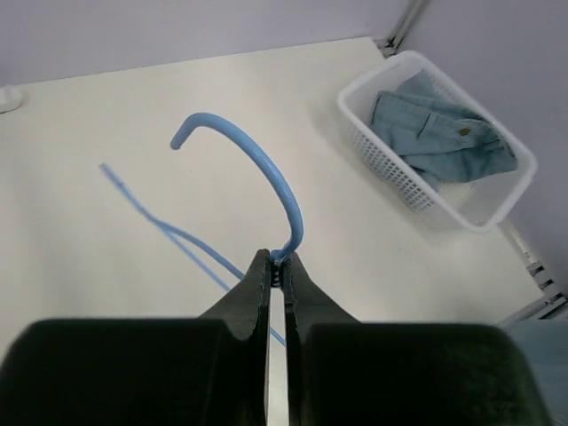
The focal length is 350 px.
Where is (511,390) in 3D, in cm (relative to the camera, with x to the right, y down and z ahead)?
(2.0, 1.6, 3.1)

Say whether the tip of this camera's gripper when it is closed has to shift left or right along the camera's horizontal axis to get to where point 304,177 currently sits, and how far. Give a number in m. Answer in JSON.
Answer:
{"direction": "right", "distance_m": 0.038}

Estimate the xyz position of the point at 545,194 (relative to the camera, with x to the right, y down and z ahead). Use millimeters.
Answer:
(529, -44, 695)

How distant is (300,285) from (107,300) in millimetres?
471

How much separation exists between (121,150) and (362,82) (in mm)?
448

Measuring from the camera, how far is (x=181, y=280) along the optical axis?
52.0cm

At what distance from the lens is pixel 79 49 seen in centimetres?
58.3

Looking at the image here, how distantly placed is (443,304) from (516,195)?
0.768 ft

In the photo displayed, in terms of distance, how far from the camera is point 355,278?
0.584m

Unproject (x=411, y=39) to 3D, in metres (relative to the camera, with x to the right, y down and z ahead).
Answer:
(0.323, -0.453, 0.879)

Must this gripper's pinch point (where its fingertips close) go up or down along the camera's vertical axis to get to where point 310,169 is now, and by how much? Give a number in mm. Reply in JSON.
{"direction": "up", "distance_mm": 107}

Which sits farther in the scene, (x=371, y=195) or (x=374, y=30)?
(x=374, y=30)

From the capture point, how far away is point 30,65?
0.573 metres

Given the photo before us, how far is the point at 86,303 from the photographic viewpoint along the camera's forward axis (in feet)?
1.572

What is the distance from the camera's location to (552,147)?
659 mm

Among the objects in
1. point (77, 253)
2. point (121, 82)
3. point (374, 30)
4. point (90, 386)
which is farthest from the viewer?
point (374, 30)

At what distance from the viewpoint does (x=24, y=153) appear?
54.8 centimetres

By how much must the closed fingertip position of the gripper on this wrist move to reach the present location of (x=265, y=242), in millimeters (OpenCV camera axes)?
(-31, 25, 427)

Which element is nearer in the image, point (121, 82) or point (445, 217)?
point (445, 217)

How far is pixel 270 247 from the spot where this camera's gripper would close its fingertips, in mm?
427

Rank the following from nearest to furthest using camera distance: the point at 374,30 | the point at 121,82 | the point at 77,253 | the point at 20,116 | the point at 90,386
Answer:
the point at 90,386, the point at 77,253, the point at 20,116, the point at 121,82, the point at 374,30

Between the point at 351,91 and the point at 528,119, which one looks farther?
the point at 528,119

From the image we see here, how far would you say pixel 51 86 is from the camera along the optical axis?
1.997 feet

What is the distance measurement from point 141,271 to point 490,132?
25.75 inches

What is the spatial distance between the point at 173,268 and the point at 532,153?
691mm

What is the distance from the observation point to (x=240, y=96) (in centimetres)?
69.4

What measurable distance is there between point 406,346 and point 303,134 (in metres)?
0.680
